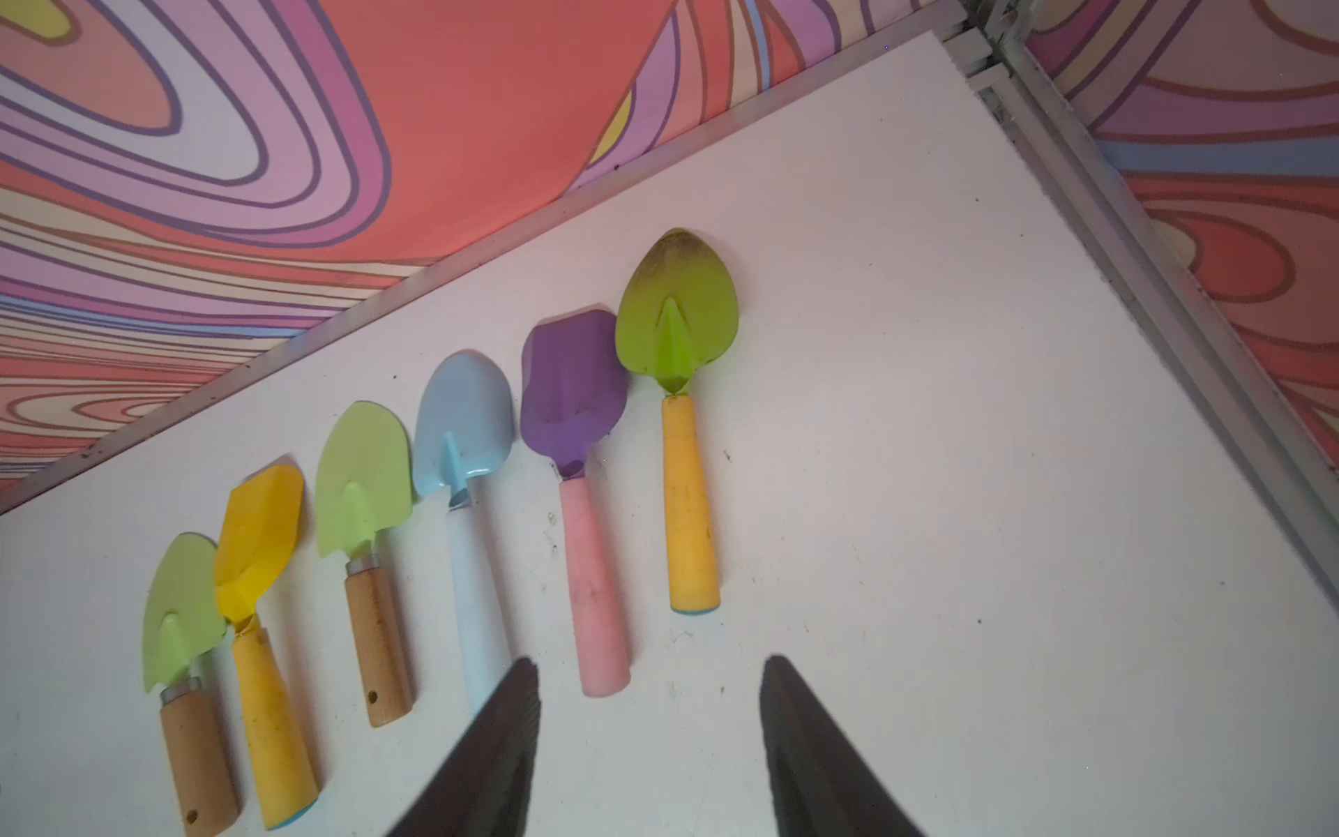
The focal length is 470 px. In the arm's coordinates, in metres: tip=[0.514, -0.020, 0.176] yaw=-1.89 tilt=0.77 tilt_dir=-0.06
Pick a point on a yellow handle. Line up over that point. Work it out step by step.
Yellow handle: pixel (694, 588)
Going straight down, the gripper lands at: (721, 610)
Error right in the picture ≈ -0.011 m
Error up in the picture ≈ 0.011 m
Picture right, in the arm's axes = (cos(yaw), sin(yaw)) = (cos(-1.89), sin(-1.89)) = (-0.314, -0.949)
Picture up, in the arm's axes = (-sin(yaw), cos(yaw)) = (0.949, -0.314)
Move = error right × picture right + error up × picture up = -0.011 × (-0.314, -0.949) + 0.011 × (0.949, -0.314) = (0.014, 0.007) m
New position = tip + move = (0.514, -0.020) + (0.014, 0.007) = (0.528, -0.013) m
Distance to move = √(0.014² + 0.007²) = 0.016 m
Lined up to begin with (within 0.02 m)? 0.016 < 0.02, so yes
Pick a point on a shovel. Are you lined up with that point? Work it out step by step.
Shovel: pixel (574, 390)
Going straight down, the gripper lands at: (721, 610)
Error right in the picture ≈ -0.077 m
Error up in the picture ≈ 0.109 m
Picture right, in the arm's axes = (cos(yaw), sin(yaw)) = (cos(-1.89), sin(-1.89)) = (-0.314, -0.949)
Picture up, in the arm's axes = (-sin(yaw), cos(yaw)) = (0.949, -0.314)
Move = error right × picture right + error up × picture up = -0.077 × (-0.314, -0.949) + 0.109 × (0.949, -0.314) = (0.128, 0.039) m
New position = tip + move = (0.514, -0.020) + (0.128, 0.039) = (0.642, 0.019) m
Distance to move = √(0.128² + 0.039²) = 0.134 m
Lined up (within 0.02 m)? 0.134 ≥ 0.02, so no
